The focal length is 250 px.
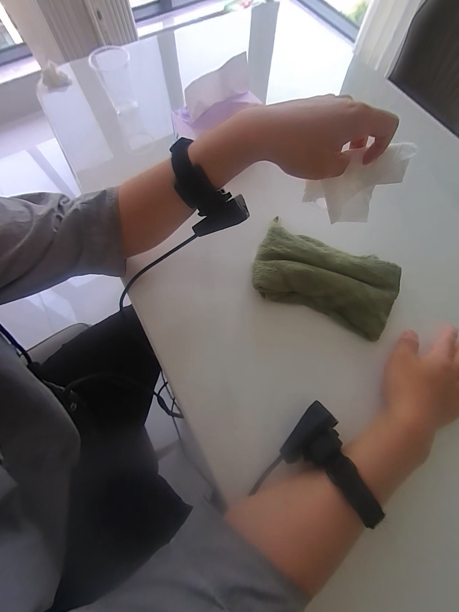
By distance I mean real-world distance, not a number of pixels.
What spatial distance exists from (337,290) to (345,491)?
0.22 meters

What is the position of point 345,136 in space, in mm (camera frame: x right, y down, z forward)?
(112, -163, 237)

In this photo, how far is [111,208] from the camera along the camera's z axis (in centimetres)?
29.5

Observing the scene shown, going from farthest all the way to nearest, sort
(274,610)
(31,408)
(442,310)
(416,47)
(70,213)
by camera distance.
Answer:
(416,47), (442,310), (31,408), (70,213), (274,610)

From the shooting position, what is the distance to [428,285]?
0.41 m

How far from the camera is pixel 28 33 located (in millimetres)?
941

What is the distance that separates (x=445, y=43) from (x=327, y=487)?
142.8 cm

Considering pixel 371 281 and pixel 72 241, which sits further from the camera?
pixel 371 281

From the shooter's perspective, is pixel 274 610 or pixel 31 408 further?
pixel 31 408

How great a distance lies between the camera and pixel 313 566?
20.9cm

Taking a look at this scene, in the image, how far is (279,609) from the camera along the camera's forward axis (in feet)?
0.64

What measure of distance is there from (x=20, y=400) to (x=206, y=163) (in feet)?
1.14

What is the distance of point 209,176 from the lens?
10.70 inches

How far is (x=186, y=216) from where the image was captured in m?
0.31

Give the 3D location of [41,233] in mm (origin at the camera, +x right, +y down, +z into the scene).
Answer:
(-201, -78, 264)

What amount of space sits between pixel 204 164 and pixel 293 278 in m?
0.17

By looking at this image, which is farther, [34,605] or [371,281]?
[371,281]

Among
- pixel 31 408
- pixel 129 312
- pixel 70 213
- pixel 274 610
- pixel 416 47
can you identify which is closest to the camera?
pixel 274 610

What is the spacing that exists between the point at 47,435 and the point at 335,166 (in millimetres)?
487

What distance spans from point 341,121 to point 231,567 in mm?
407

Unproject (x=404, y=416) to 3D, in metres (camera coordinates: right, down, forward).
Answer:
(0.184, 0.116, 0.259)

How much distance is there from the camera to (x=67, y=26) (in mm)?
884

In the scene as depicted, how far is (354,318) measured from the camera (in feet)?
1.06
